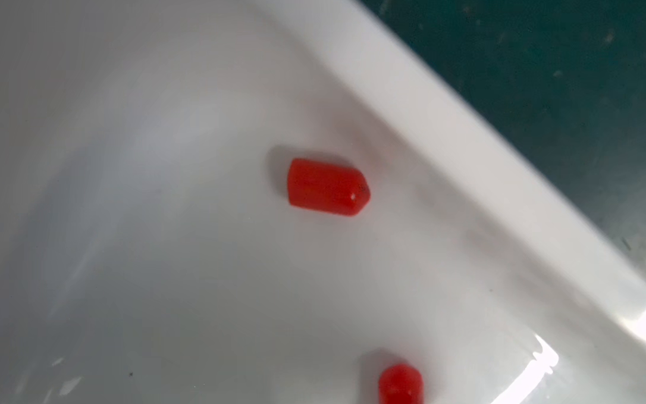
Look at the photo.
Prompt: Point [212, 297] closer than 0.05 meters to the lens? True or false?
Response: False.

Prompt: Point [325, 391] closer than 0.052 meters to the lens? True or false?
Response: False.

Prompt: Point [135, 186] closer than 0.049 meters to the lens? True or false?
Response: False.

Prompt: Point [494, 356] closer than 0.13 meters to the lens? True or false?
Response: True.

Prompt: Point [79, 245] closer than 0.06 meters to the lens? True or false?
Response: False.

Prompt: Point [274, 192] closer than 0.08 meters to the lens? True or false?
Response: False.

